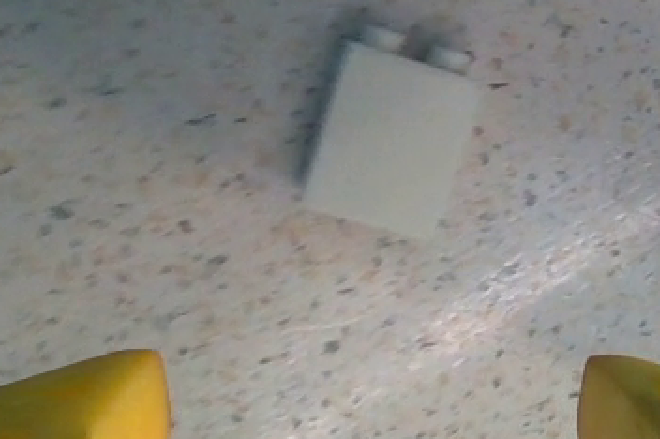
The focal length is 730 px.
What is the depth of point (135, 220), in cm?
17.6
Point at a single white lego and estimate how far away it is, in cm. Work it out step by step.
Location: (394, 136)
Opposite edges: (320, 110), (463, 150)
Span in the image = sqrt((463 - 320)^2 + (150 - 110)^2) = 148 px
Physical span ≈ 3.3 cm
Depth = focal length * physical span / span in the image = 730 * 3.3 / 148 = 16.3 cm
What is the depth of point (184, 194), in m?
0.18
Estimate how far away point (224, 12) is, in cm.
16.9
